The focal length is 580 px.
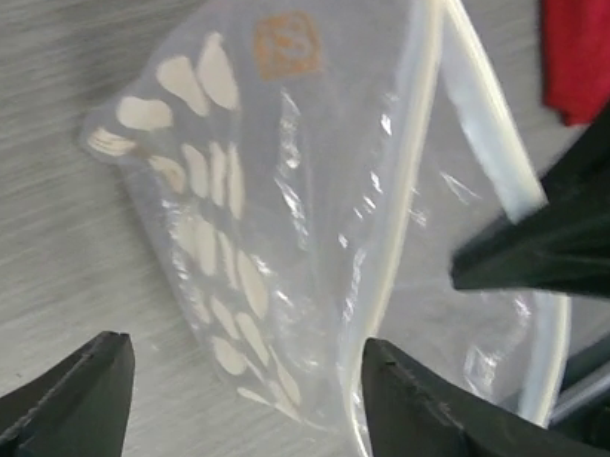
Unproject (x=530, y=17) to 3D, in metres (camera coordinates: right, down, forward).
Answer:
(0.190, -0.178, 0.524)

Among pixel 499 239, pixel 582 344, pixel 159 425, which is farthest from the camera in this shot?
pixel 582 344

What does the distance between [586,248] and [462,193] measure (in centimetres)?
4.7

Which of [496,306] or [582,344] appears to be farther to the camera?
[582,344]

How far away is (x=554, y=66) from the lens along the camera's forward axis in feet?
1.723

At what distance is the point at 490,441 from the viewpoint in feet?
0.264

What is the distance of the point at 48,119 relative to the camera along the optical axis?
0.343 metres

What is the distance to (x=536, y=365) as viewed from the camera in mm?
247

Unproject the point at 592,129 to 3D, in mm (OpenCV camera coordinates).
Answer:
(92, -31, 197)

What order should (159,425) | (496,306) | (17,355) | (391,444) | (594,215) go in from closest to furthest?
(391,444)
(594,215)
(496,306)
(17,355)
(159,425)

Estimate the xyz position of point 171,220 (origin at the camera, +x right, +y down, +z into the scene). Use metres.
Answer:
(-0.084, -0.005, 0.362)

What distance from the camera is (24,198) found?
0.336 meters

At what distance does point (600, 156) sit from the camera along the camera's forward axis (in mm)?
192

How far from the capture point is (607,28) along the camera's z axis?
1.730 ft

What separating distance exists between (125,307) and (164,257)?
0.134 ft

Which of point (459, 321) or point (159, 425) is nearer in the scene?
point (459, 321)

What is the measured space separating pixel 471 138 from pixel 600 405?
1.603 ft

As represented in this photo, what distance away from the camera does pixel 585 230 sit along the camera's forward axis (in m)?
0.199

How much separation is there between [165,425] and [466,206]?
0.256 meters

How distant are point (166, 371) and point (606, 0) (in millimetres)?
471

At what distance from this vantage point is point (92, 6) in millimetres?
356

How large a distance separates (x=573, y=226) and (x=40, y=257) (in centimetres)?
28.6

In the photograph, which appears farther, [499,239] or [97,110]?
[97,110]
